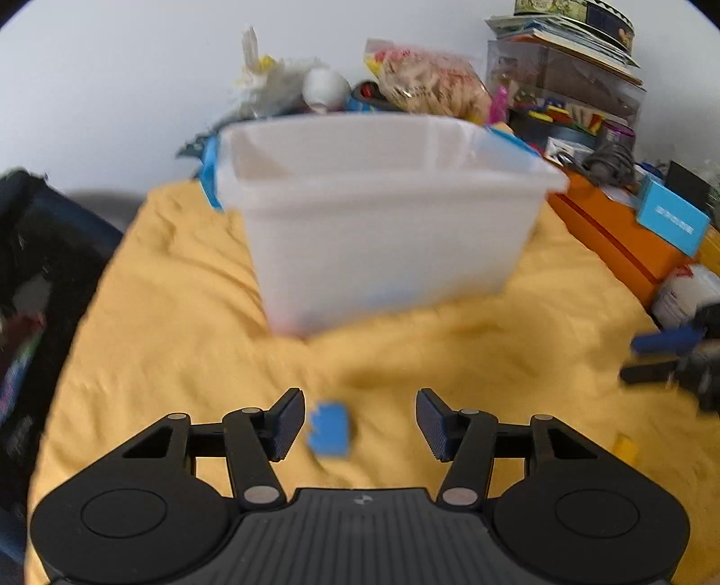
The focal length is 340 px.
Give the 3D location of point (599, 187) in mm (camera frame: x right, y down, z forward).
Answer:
(333, -184, 351)

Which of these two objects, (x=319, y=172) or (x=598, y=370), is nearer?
(x=598, y=370)

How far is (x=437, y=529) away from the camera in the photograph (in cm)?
5.1

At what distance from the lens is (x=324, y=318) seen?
9.66 inches

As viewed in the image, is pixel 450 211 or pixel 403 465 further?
pixel 450 211

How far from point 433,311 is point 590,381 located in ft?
0.493

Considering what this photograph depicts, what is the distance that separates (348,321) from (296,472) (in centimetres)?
12.0

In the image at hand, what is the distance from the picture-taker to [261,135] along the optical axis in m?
0.265

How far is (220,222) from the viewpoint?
0.353 m

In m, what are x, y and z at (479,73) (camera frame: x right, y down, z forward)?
(0.276, -0.567, 0.581)

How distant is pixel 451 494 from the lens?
0.198 ft

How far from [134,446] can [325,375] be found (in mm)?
160

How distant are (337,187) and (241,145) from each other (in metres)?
0.160

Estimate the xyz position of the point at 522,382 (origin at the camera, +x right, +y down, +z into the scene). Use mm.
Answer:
(123, 46, 231)

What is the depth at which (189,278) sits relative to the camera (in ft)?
0.943

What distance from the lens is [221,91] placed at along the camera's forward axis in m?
0.547

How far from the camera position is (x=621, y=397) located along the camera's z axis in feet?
0.709

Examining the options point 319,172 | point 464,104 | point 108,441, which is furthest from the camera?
point 464,104

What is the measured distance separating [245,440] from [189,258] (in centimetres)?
28.3

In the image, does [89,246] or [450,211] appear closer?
[450,211]

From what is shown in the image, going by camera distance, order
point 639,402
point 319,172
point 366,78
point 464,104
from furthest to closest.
point 366,78, point 464,104, point 319,172, point 639,402

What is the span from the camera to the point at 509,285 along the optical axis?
0.314 metres

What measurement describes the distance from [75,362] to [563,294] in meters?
0.470
